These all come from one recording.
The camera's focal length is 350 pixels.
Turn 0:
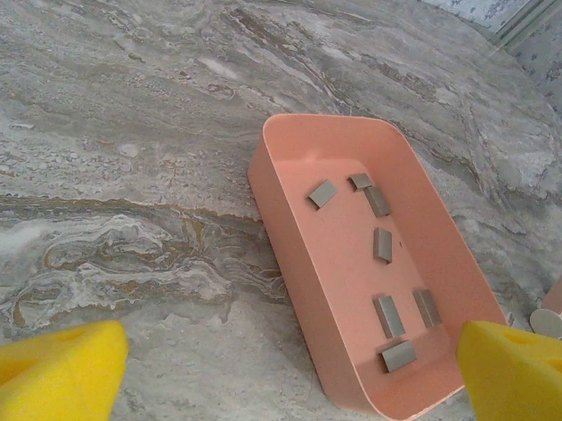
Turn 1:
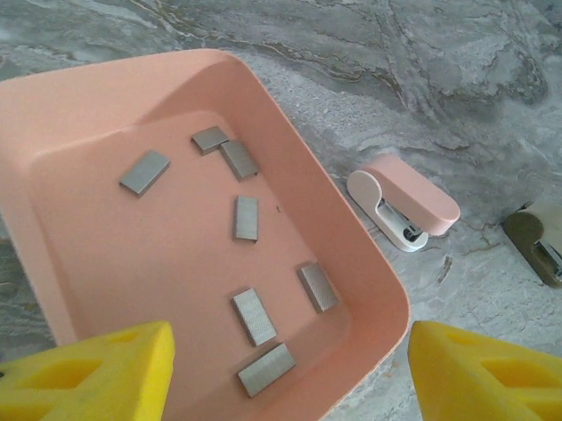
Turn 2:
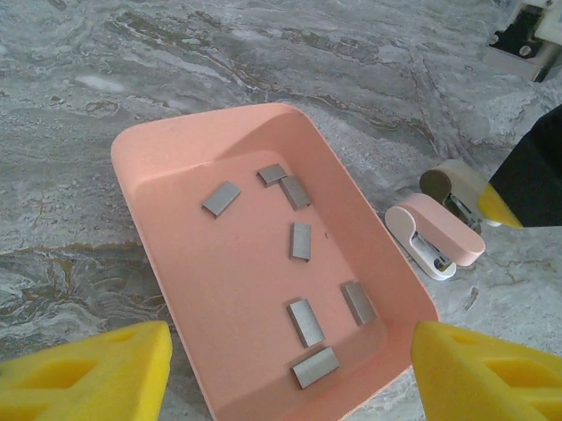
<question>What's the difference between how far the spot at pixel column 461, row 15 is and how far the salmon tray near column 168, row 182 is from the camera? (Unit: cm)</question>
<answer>30.6 cm.</answer>
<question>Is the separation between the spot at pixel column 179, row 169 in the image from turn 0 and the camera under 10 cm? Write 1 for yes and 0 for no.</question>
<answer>0</answer>
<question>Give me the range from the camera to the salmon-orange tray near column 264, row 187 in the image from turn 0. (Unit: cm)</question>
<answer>21.1 cm.</answer>
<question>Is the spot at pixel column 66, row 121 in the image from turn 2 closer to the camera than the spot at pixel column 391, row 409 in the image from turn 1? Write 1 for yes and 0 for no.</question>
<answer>0</answer>
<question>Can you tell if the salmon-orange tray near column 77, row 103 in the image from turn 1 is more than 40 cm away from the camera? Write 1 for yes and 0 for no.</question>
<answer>0</answer>
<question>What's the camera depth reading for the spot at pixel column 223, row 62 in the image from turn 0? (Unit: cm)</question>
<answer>29.0 cm.</answer>
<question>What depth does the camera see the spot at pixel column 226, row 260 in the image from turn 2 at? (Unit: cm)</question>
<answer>21.8 cm.</answer>
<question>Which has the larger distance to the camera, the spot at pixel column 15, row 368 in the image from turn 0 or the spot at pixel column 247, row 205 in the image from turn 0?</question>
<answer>The spot at pixel column 247, row 205 in the image from turn 0.</answer>
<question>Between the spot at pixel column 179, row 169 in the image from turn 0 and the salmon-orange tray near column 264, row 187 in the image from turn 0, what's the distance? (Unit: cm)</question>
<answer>5.7 cm.</answer>
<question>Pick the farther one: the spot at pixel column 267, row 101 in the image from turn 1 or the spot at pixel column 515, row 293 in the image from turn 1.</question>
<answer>The spot at pixel column 515, row 293 in the image from turn 1.</answer>
